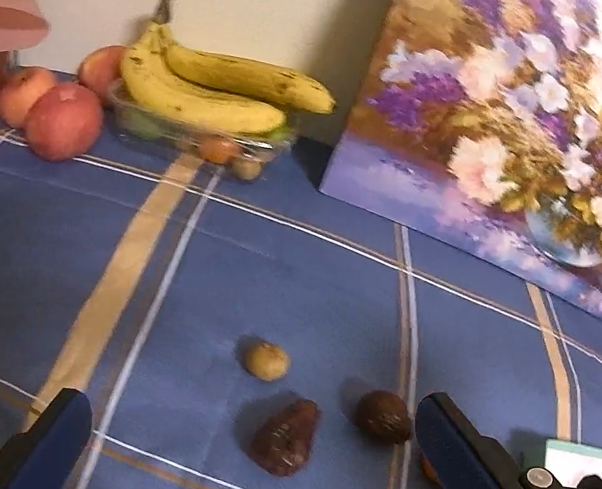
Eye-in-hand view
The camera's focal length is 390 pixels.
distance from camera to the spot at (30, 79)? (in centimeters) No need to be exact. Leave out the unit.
29
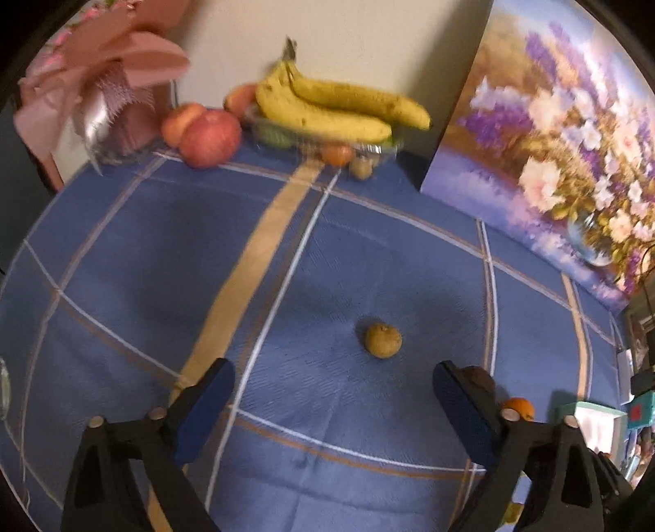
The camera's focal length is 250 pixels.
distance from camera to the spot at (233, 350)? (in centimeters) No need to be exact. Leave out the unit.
16
